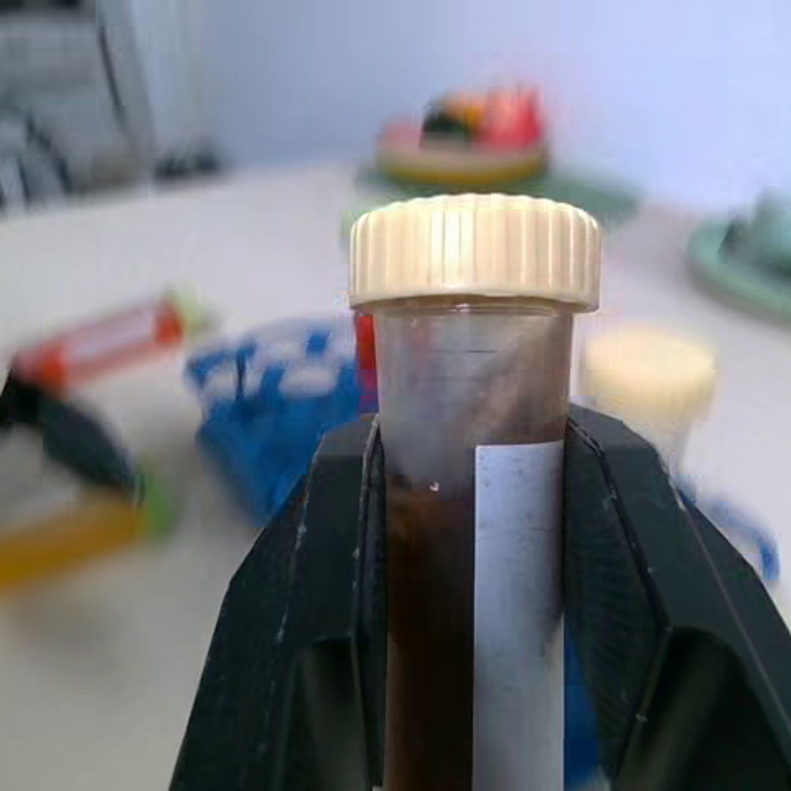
The camera is separated from the cream cap near (447, 246) by 3 inches.
